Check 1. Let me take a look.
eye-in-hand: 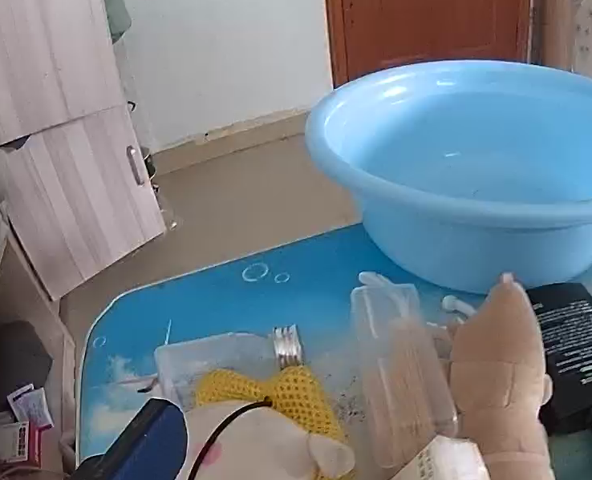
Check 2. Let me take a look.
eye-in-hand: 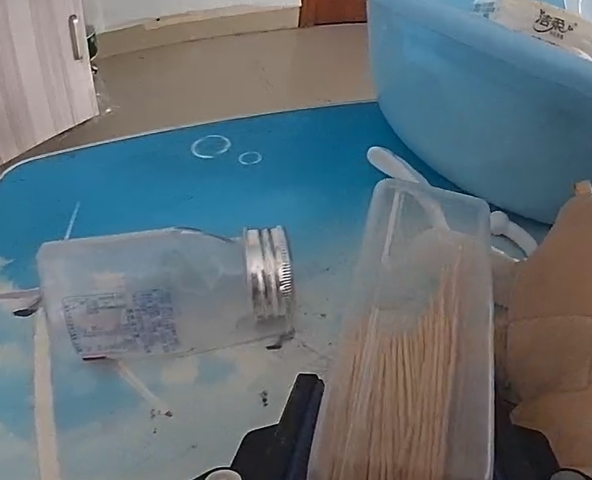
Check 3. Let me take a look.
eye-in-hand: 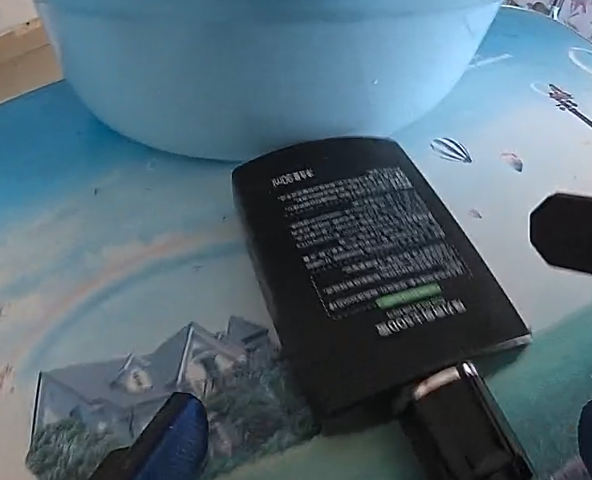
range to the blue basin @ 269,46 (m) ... 0.125
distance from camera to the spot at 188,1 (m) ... 0.107
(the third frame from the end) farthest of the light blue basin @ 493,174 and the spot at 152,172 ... spot at 152,172
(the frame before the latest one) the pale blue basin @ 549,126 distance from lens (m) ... 0.149
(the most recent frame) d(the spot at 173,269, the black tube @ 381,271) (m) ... 0.068
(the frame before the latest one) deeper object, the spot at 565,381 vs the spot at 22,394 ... spot at 22,394
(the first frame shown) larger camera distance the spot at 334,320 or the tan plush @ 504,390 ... spot at 334,320
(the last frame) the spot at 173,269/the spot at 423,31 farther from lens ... spot at 173,269
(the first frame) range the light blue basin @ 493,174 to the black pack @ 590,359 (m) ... 0.208
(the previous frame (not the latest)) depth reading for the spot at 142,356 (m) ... 0.157
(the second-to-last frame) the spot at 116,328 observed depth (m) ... 0.143
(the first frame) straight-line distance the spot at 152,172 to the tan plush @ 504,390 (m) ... 1.539
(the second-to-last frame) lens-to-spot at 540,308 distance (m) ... 0.117
